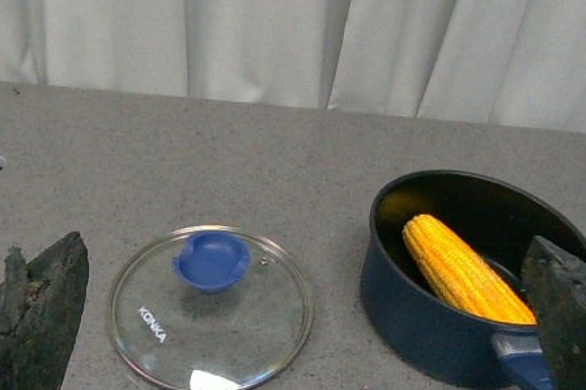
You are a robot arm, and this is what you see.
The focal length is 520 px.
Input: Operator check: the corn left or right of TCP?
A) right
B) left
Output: A
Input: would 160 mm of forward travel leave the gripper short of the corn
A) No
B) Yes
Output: B
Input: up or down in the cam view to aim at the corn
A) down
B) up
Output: A
